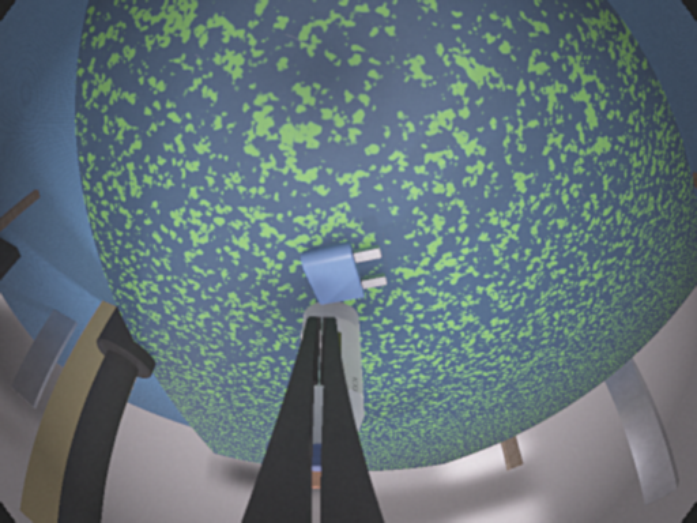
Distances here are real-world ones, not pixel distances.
The distance separating point (331, 145) and point (409, 128) is roughly 0.04 meters.
Relative to the camera, the plug at (339, 271) sits at a depth of 0.15 meters.
The offset in depth of point (590, 262) relative to point (331, 145) is 0.05 meters.
From the lens, point (409, 128) is about 0.11 meters away.
Relative to the camera, point (449, 78) sits at a depth of 0.09 meters.
The picture puts point (164, 206) at a depth of 0.13 meters.
